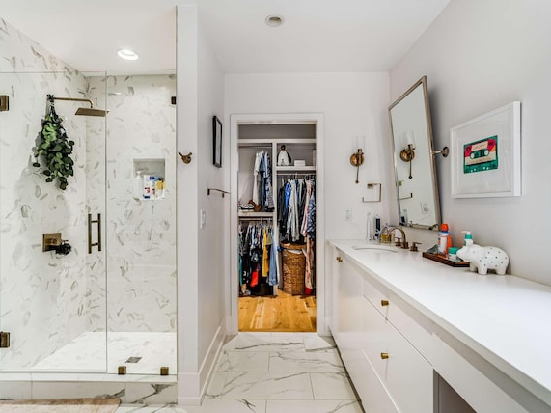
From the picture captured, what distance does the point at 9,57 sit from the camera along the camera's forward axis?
204 cm

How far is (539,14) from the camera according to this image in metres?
1.30

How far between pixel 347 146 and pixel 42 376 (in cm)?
295

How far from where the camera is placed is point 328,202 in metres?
2.96

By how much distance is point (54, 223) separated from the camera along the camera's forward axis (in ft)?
7.86

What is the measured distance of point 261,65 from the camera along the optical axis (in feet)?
9.08

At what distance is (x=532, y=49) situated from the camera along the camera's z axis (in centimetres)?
134

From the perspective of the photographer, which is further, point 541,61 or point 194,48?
point 194,48

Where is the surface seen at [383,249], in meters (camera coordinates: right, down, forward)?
(0.87, 0.35, 2.46)

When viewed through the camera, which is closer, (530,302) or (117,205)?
(530,302)

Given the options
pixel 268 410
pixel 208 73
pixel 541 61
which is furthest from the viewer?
pixel 208 73

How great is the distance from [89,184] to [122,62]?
111cm

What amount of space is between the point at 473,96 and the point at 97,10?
233 centimetres

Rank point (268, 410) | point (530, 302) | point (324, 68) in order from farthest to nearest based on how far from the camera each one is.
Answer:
1. point (324, 68)
2. point (268, 410)
3. point (530, 302)

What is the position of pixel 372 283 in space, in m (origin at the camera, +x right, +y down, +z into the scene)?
(0.52, 0.41, 1.62)

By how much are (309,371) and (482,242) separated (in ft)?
4.91

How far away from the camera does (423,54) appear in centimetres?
230

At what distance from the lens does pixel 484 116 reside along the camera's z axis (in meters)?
1.57

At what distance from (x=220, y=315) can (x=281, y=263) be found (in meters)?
1.73

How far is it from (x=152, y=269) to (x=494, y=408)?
8.38ft

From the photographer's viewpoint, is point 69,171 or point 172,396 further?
point 69,171

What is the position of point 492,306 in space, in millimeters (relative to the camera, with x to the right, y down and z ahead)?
(722, 332, 1018)

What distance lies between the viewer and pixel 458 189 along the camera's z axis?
1808 millimetres
